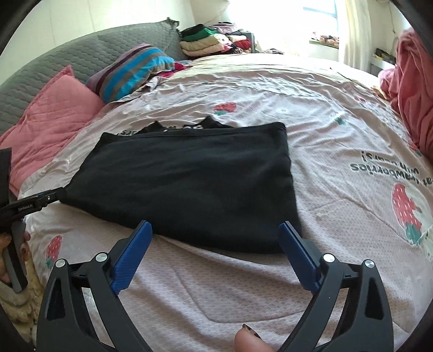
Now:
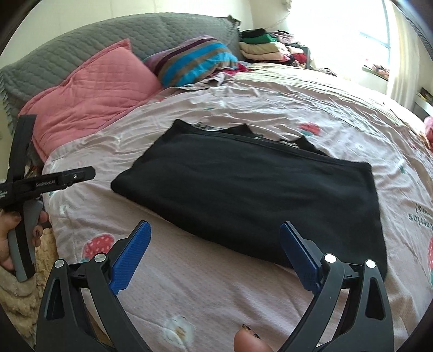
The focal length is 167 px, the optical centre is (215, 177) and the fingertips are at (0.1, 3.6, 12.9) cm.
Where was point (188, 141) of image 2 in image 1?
[109, 149]
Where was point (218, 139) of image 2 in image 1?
[131, 140]
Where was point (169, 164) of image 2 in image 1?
[91, 171]
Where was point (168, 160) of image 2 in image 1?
[91, 168]
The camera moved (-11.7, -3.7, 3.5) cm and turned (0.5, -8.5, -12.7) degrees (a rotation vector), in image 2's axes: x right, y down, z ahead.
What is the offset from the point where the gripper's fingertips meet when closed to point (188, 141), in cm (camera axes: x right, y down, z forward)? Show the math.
In image 1: (109, 149)
Lens distortion: too large to triangulate
Estimated depth ≈ 31.0 cm
Right of the camera ≈ -5.0 cm
Down from the camera ≈ -6.9 cm
From the fingertips = (right, down, depth) - fingertips = (-5.0, -6.9, 31.0) - (0.1, 3.6, 12.9) = (-5.1, -10.5, 18.1) cm
Between the fingers? no
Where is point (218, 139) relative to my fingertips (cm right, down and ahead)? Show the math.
In image 1: (131, 140)
Lens distortion: too large to triangulate
Estimated depth ≈ 31.7 cm
Right of the camera ≈ 0.6 cm
Down from the camera ≈ -7.5 cm
From the fingertips = (right, down, depth) - fingertips = (0.6, -7.5, 31.7) - (0.1, 3.6, 12.9) = (0.5, -11.1, 18.8) cm
Between the fingers? no
